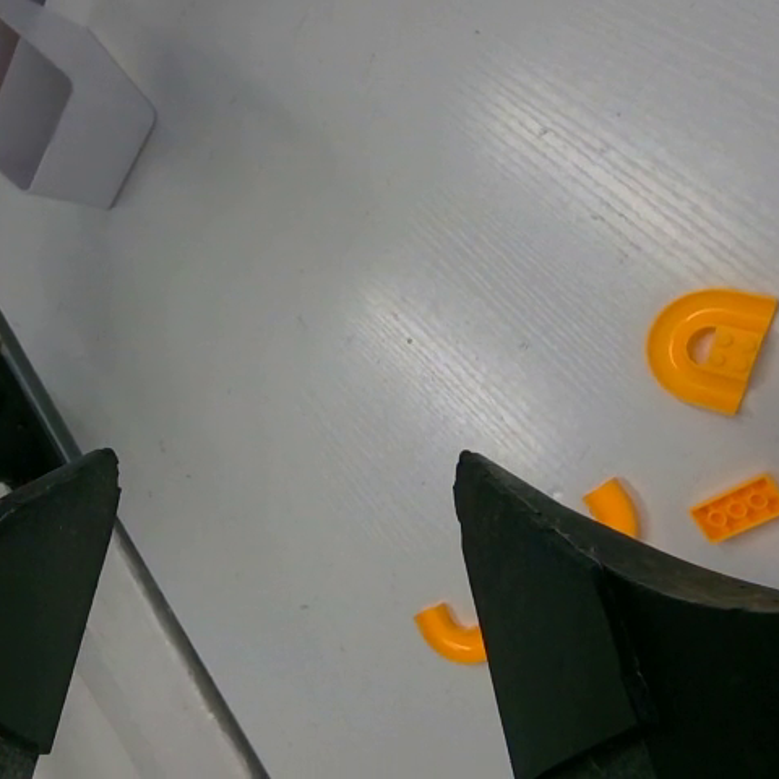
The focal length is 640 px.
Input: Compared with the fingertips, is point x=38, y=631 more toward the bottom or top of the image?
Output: Bottom
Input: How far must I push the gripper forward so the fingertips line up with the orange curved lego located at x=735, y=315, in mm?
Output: 101 millimeters
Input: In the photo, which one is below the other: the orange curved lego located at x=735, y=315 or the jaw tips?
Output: The jaw tips
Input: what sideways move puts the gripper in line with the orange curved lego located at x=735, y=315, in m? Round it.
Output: Right: 0.17 meters
